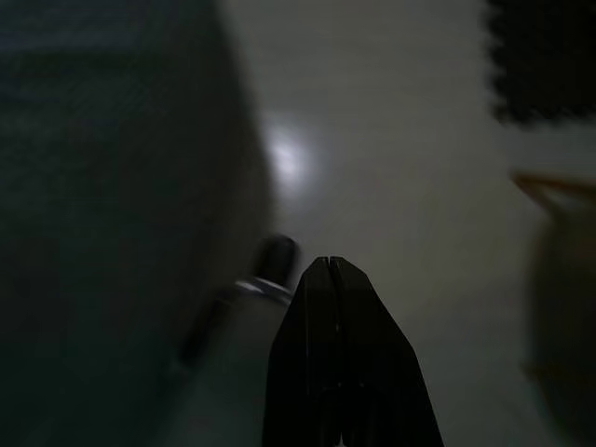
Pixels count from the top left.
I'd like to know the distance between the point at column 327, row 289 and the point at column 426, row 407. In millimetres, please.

31

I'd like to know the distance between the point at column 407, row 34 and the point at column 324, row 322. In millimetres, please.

843

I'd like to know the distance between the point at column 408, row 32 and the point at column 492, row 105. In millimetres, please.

229

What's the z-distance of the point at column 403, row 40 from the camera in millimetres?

784

